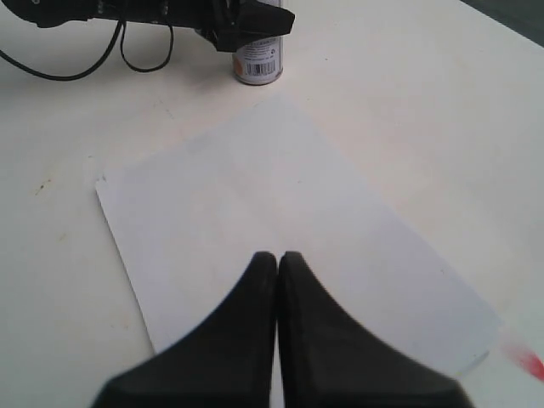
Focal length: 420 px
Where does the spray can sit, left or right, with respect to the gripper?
left
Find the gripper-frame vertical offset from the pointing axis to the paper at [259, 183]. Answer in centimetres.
down: 6.1 cm
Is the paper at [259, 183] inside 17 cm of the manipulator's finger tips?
no
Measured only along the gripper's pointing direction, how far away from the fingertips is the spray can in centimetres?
roughly 37.6 cm
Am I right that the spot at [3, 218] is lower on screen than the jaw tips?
no
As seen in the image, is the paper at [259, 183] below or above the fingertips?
above
